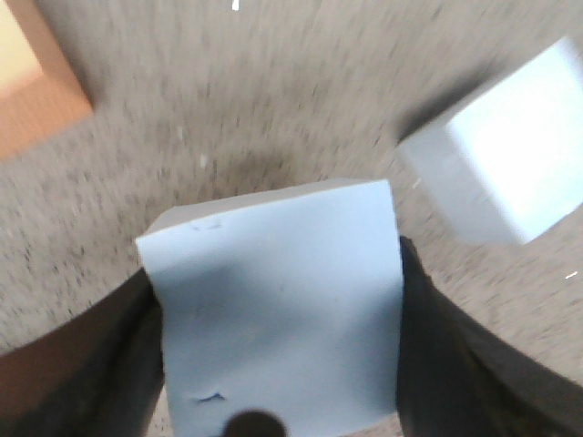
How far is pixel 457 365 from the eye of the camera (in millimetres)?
81

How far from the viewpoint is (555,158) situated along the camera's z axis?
0.595 feet

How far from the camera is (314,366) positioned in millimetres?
106

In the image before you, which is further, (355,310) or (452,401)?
(355,310)

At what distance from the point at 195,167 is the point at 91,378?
6.31 inches

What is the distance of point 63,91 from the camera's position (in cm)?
18.4

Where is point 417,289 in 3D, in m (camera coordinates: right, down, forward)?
(0.029, 0.021, 0.103)

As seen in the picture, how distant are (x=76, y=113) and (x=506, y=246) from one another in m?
0.228

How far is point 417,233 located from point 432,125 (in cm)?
6.0

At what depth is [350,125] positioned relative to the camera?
0.773ft

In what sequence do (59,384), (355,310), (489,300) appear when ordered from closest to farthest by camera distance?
(59,384), (355,310), (489,300)

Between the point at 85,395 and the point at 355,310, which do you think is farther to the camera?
the point at 355,310

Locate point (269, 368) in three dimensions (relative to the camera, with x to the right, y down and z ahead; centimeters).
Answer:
(-0.5, 3.9, 10.4)

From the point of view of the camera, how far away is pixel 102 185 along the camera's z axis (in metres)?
0.219

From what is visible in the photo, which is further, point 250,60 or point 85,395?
point 250,60

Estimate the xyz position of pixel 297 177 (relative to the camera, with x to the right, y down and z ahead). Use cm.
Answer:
(0.3, -1.0, 23.1)

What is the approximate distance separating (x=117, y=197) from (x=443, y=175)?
0.513 ft

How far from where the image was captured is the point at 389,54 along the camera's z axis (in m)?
0.239

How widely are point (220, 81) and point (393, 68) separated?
0.091 m

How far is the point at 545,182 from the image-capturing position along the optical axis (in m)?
0.180

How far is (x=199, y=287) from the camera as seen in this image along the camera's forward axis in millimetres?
100

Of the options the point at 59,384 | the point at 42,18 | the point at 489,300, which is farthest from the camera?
the point at 489,300

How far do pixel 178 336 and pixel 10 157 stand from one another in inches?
6.52
